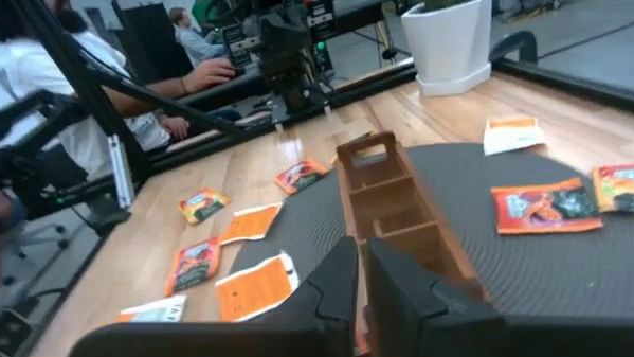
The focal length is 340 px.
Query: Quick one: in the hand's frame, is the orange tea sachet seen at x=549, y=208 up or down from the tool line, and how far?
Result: down: 63 mm
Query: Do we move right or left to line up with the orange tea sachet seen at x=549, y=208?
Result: right
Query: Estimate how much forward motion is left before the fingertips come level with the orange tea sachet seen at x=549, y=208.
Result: 182 mm
